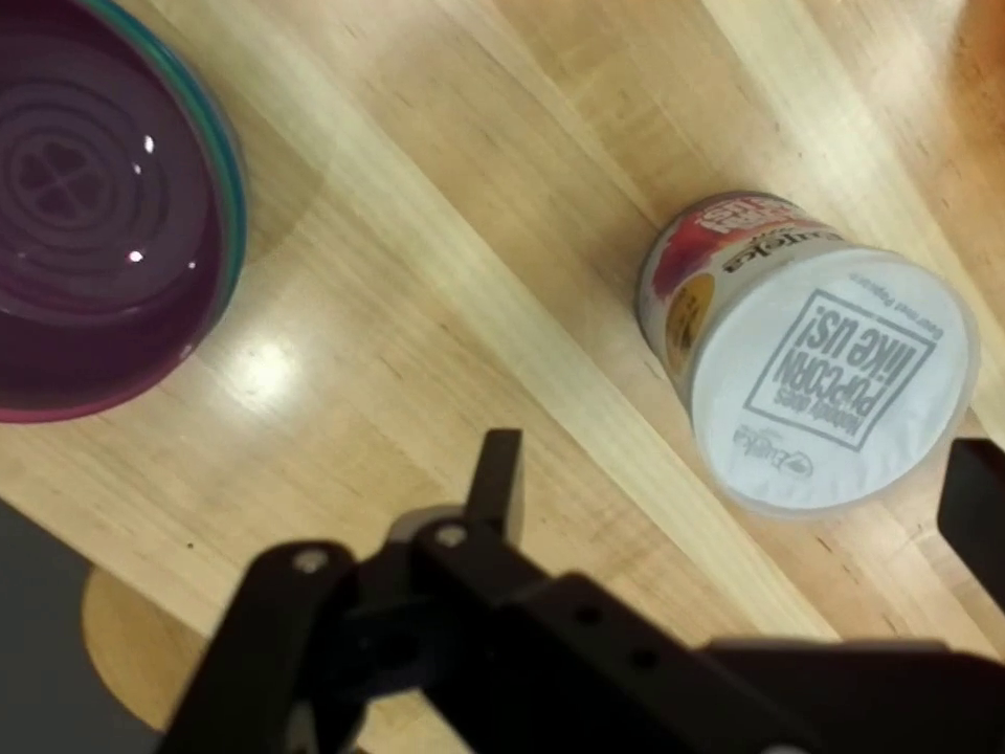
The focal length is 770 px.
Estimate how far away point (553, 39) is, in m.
0.247
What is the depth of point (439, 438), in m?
0.298
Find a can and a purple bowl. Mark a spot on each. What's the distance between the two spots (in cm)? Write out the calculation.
Can: at (814, 338), depth ~ 19.9 cm
Purple bowl: at (74, 244), depth ~ 23.5 cm
Offset across the image ~ 21.8 cm
Depth offset = 23.5 - 19.9 = 3.6 cm
Distance = sqrt(offset across the image**2 + depth offset**2) = sqrt(21.8**2 + 3.6**2) = 22.1 cm
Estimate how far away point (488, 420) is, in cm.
29.7
